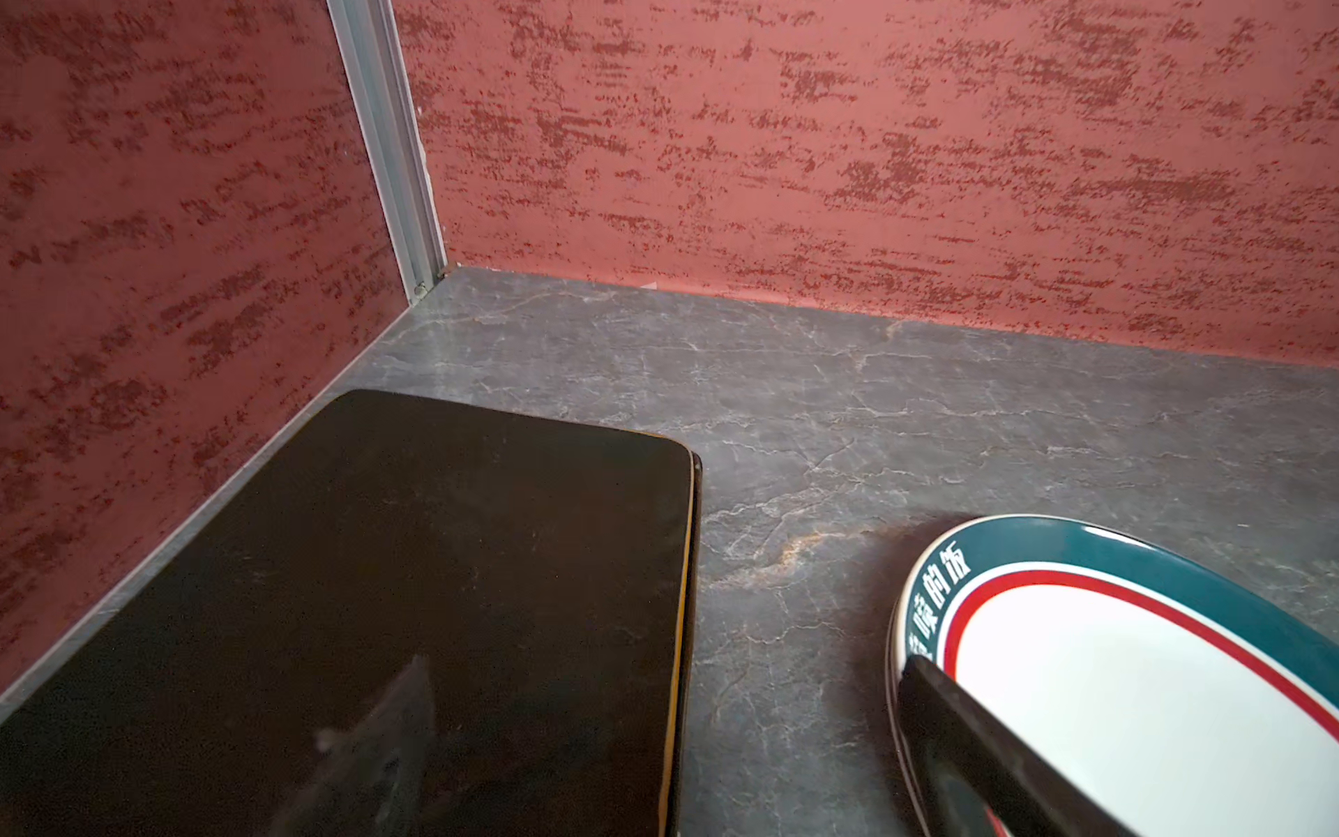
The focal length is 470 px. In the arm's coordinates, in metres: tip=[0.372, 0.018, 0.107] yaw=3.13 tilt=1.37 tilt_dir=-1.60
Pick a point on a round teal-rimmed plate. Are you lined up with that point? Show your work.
Round teal-rimmed plate: pixel (1151, 675)
Going straight down, the gripper lands at: (642, 814)
Offset right in the image ≈ 0.225 m
Offset up in the image ≈ 0.052 m
Image right, in the arm's axes = (cos(yaw), sin(yaw)) = (cos(3.13), sin(3.13)) = (-1.000, 0.012)
Image up, in the arm's axes = (-sin(yaw), cos(yaw)) = (-0.012, -1.000)
Move = offset right × image right + offset up × image up = 0.225 × (-1.000, 0.012) + 0.052 × (-0.012, -1.000) = (-0.226, -0.049) m
New position = tip + move = (0.372, 0.018) + (-0.226, -0.049) = (0.146, -0.031) m
Distance to move = √((-0.226)² + (-0.049)²) = 0.231 m
Lined up (within 0.02 m)? 0.231 ≥ 0.02, so no
